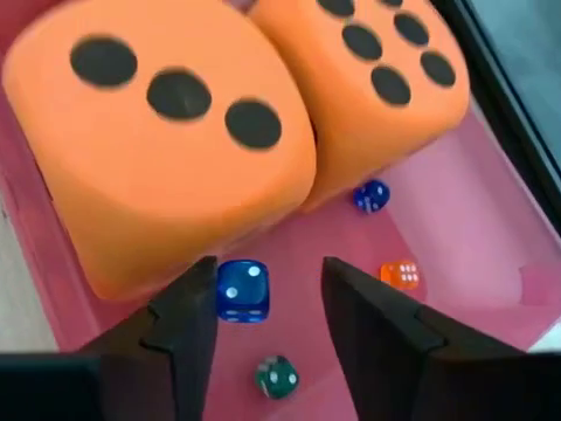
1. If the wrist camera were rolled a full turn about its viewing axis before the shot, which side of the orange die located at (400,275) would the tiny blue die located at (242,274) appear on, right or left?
left
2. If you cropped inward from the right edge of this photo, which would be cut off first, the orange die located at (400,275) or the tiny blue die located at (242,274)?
the orange die
